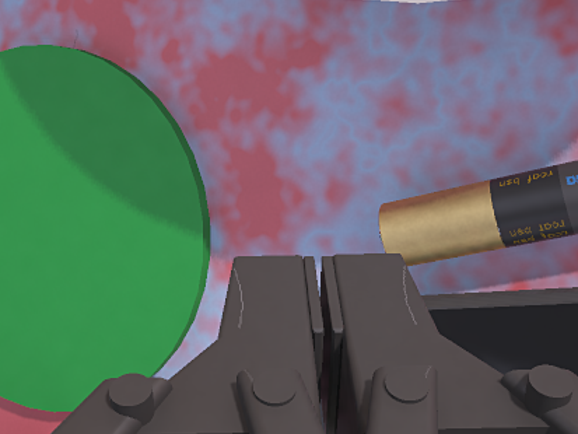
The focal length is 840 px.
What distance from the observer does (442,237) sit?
0.172 metres

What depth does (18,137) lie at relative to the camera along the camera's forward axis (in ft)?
0.716

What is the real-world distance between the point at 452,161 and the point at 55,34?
0.108m

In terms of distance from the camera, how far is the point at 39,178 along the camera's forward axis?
21.7 centimetres

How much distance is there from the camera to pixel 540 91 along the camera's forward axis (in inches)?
6.92

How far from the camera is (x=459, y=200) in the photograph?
171 millimetres

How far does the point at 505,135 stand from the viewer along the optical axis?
0.588ft

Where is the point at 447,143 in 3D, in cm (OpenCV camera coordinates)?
(3.4, -1.6, 18.4)

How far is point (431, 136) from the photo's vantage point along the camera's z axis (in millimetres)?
185

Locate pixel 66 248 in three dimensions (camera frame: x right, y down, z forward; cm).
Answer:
(-5.8, 0.8, 21.7)

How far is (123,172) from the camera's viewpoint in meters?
0.208
